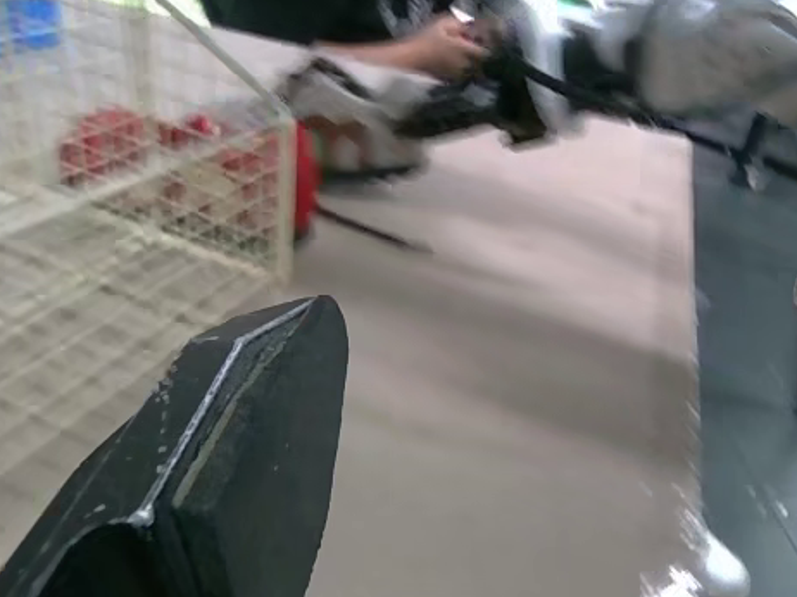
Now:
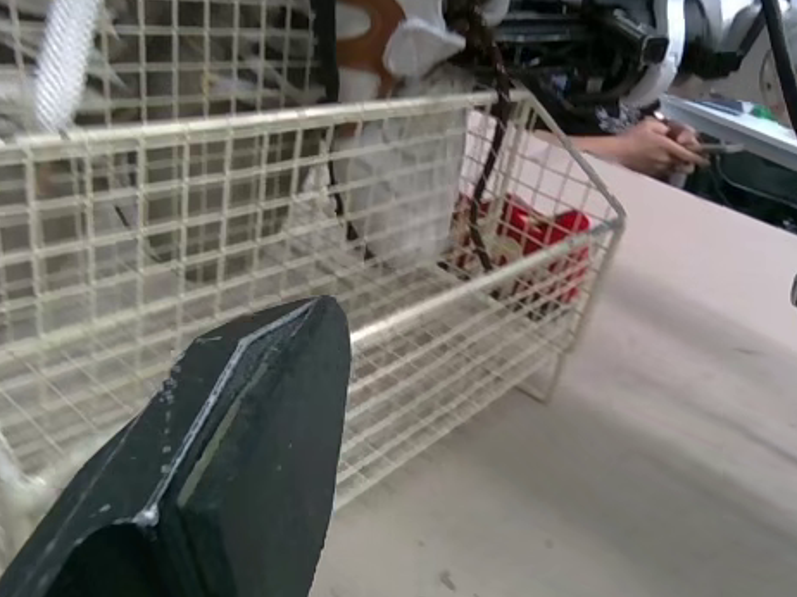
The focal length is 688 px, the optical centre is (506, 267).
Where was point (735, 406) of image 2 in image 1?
[483, 311]
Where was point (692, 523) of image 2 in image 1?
[414, 460]
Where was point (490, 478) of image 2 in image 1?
hidden
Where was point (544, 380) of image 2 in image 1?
hidden
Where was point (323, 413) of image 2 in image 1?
on the gripper
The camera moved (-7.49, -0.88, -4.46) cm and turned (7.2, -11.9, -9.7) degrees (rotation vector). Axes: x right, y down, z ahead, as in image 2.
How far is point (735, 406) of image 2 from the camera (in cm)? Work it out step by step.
In image 1: (483, 311)
Lens distortion: small
Without the rotation = (483, 311) rotated by (-7.2, 11.9, 9.7) degrees = (613, 408)
Shift in x = 613 - 735 = -122 px
Pixels from centre = 613 - 506 = 107 px
Depth = (focal length × move right - pixels from centre × move ahead) / shift = (688 × (-7.49) - 107 × (-4.46)) / (-122) = (-5153.12 - (-477.22)) / (-122) = -4675.9 / (-122) = 38.3 cm
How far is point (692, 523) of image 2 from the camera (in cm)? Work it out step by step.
In image 1: (414, 460)
Lens distortion: small
Without the rotation = (414, 460) rotated by (-7.2, 11.9, 9.7) degrees = (516, 547)
Shift in x = 516 - 692 = -176 px
Pixels from centre = 516 - 506 = 10 px
Depth = (focal length × move right - pixels from centre × move ahead) / shift = (688 × (-7.49) - 10 × (-4.46)) / (-176) = (-5153.12 - (-44.6)) / (-176) = -5108.52 / (-176) = 29.0 cm
